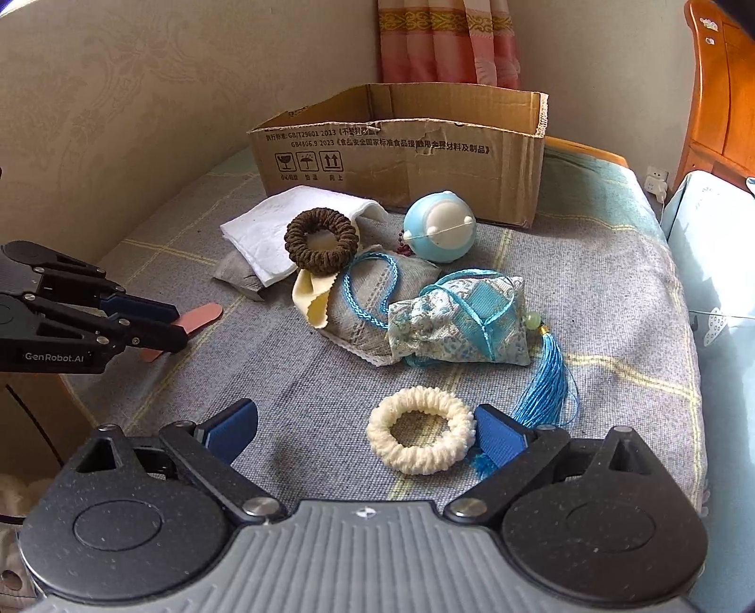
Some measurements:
**Pulled directly away from the camera, would the round blue toy lead the way ahead of the cream scrunchie?
[A] yes
[B] no**
A

**Relative to the round blue toy, does the cream scrunchie belong to the background or the foreground of the shot?
[A] the background
[B] the foreground**
B

